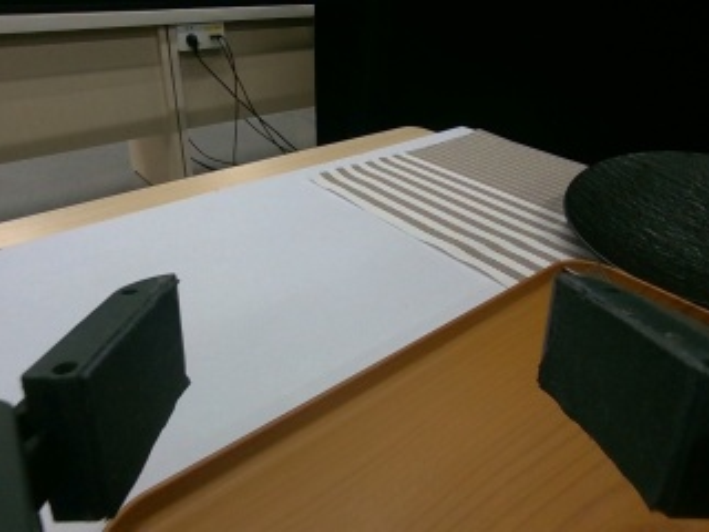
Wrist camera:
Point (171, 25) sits 132.3 cm from the camera.
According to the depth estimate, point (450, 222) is 45.7 cm from the camera.
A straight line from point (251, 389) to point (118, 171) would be 241.6 cm long.
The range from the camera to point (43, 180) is 219.7 cm.
